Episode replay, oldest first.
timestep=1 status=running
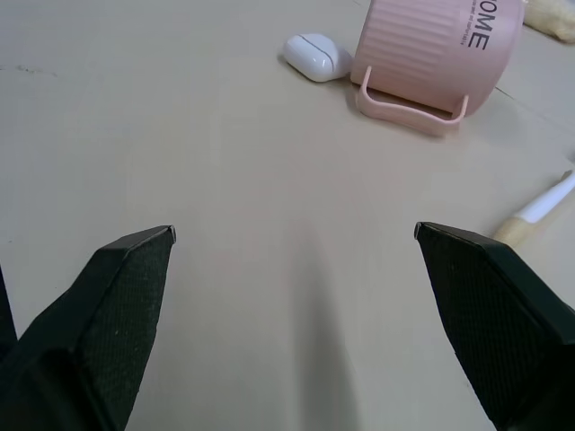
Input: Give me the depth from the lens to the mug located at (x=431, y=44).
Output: 236 mm
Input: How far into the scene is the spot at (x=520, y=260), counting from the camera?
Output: 69 mm
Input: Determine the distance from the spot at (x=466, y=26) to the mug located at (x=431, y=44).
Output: 23 mm
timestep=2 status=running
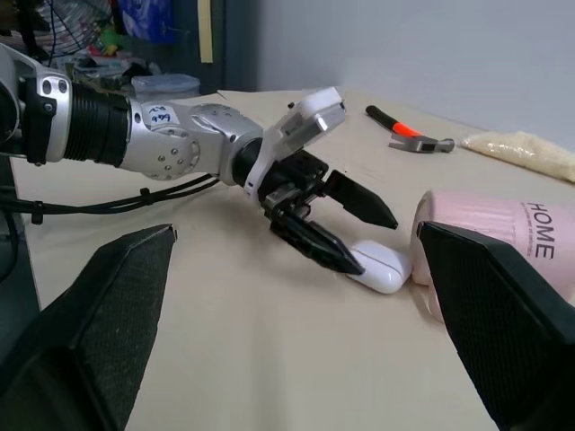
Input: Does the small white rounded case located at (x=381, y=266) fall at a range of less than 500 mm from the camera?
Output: Yep
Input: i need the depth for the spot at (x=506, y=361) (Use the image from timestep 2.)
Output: 65 mm
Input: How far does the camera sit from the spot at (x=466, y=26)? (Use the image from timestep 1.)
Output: 231 mm
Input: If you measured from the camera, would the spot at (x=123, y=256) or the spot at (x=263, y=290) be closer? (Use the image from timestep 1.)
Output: The spot at (x=123, y=256)
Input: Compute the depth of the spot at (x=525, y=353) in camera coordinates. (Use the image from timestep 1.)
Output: 60 mm
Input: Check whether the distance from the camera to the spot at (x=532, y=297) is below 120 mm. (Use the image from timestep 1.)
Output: Yep
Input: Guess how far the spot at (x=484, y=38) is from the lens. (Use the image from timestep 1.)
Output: 228 mm
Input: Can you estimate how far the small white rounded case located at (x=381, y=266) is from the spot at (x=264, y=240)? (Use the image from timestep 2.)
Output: 112 mm
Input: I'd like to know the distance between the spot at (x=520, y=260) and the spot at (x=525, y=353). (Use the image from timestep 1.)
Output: 18 mm
